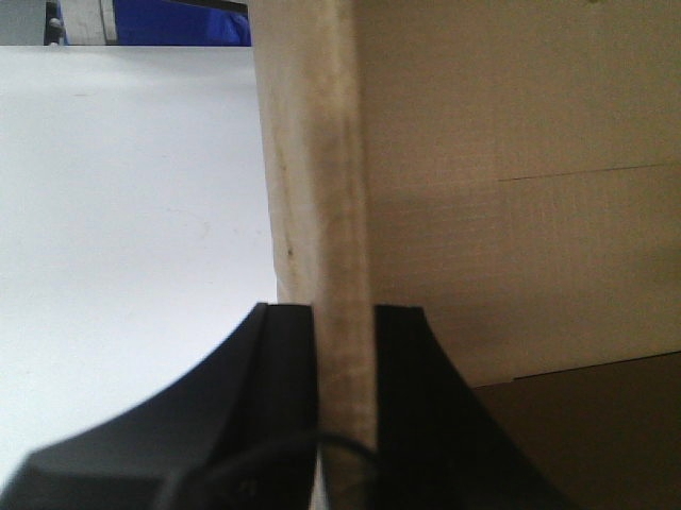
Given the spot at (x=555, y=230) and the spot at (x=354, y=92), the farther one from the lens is the spot at (x=555, y=230).
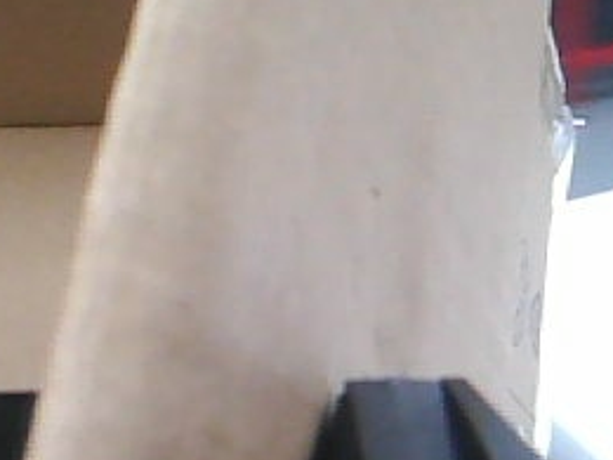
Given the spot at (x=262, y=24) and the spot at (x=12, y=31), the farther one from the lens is the spot at (x=12, y=31).
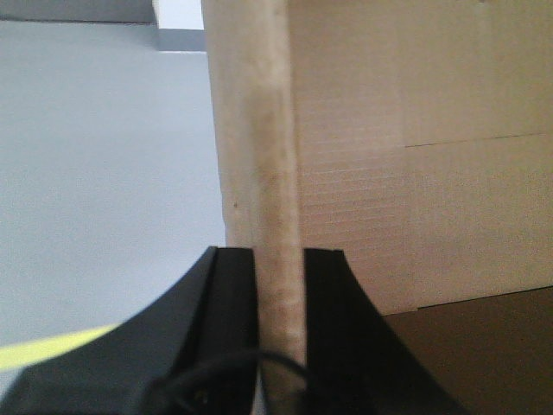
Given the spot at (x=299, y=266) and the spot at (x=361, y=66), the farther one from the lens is the spot at (x=361, y=66).
